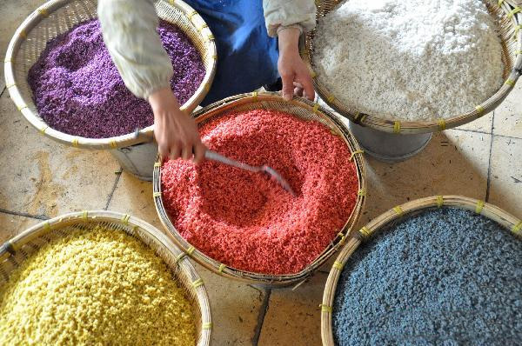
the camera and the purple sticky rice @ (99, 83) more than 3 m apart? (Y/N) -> N
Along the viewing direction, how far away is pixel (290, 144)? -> ~1.71 m
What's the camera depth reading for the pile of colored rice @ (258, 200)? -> ~1.71 m
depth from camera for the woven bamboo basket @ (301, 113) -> ~1.76 m
